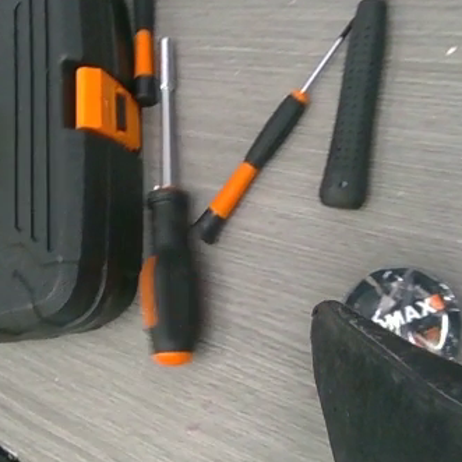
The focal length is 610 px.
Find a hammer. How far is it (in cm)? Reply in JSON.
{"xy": [359, 83], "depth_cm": 29.2}
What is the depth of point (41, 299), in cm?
31.1
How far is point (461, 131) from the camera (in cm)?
27.8
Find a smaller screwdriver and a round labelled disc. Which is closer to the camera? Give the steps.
Smaller screwdriver: pixel (250, 169), depth ≈ 32.5 cm
Round labelled disc: pixel (408, 310), depth ≈ 25.8 cm
Depths: 25.8 < 32.5
Closer: round labelled disc
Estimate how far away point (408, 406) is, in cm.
9.3
